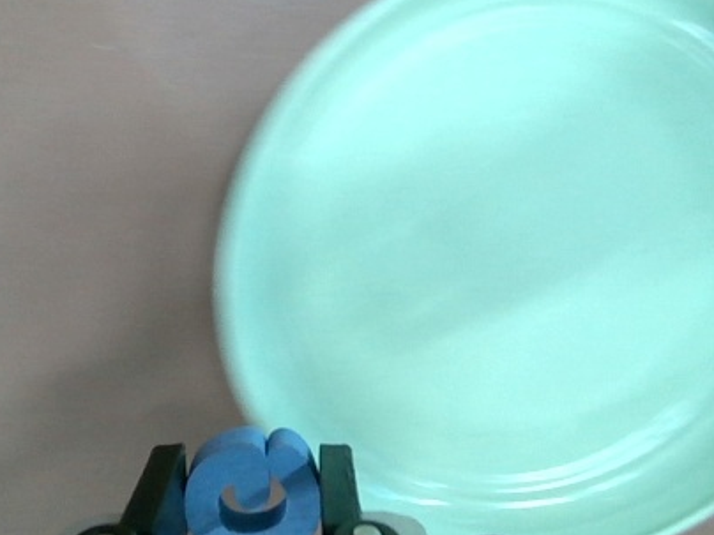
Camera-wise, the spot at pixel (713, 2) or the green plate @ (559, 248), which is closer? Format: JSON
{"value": "spot at pixel (713, 2)"}

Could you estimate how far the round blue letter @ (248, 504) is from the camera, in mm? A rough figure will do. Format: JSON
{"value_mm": 151}

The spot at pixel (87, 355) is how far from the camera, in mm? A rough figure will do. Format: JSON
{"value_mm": 223}

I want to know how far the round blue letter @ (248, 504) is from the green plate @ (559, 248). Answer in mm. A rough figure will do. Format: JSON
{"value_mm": 133}

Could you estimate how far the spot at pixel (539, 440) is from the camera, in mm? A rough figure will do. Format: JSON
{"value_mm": 247}

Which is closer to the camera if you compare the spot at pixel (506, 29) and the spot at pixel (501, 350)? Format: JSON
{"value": "spot at pixel (506, 29)"}

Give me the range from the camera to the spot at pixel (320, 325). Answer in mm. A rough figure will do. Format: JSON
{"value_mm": 226}

